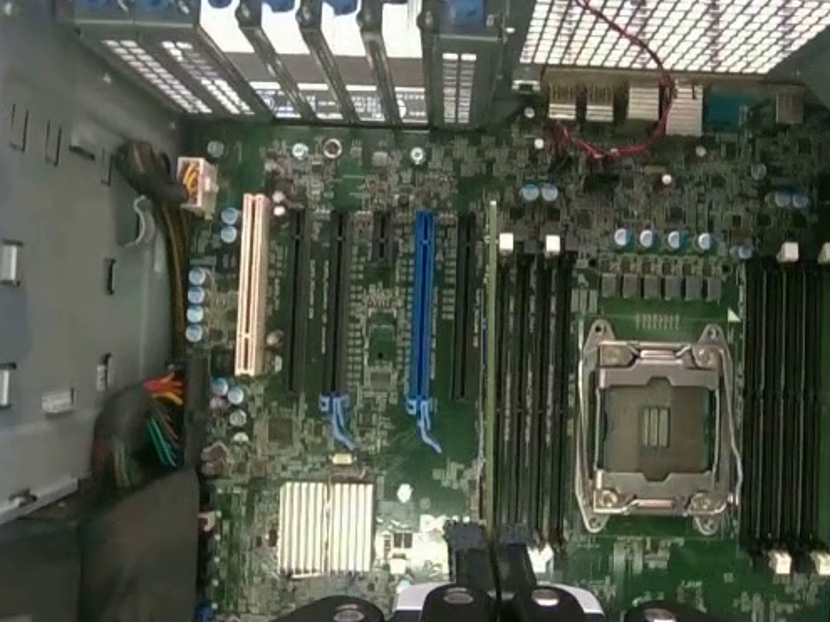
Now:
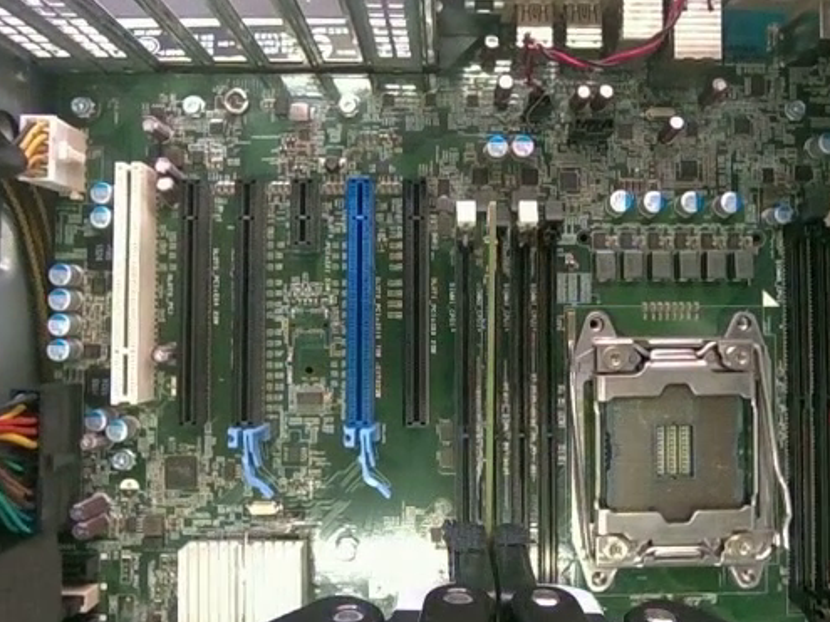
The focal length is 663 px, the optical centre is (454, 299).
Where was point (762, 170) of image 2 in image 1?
[731, 216]
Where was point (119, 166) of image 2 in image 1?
[247, 197]
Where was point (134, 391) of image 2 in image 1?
[252, 366]
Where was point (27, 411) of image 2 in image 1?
[177, 377]
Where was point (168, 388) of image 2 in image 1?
[273, 364]
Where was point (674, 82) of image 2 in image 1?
[667, 146]
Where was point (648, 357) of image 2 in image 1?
[638, 356]
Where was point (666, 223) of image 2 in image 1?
[656, 254]
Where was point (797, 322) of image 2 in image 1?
[753, 334]
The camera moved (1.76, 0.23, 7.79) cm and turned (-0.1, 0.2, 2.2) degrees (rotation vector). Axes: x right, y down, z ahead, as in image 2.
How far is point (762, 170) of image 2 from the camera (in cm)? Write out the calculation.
Same point in image 1: (731, 216)
Lens distortion: small
Corrected for the turn = (731, 216) rotated by (0.1, -0.2, -2.2) degrees = (725, 204)
Shift in x = 725 − 762 = -37 px
Pixels from centre = 725 − 454 = 271 px
Depth = (focal length × move right − pixels from centre × move ahead) ÷ shift = (663 × 1.76 − 271 × 7.79) ÷ (-37) = (1166.88 − 2111.09) ÷ (-37) = -944.21 ÷ (-37) = 25.5 cm
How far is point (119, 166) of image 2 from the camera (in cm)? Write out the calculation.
Same point in image 1: (247, 197)
Lens distortion: small
Corrected for the turn = (247, 197) rotated by (0.1, -0.2, -2.2) degrees = (241, 204)
Shift in x = 241 − 119 = 122 px
Pixels from centre = 241 − 454 = -213 px
Depth = (focal length × move right − pixels from centre × move ahead) ÷ shift = (663 × 1.76 − (-213) × 7.79) ÷ 122 = (1166.88 − (-1659.27)) ÷ 122 = 2826.15 ÷ 122 = 23.2 cm
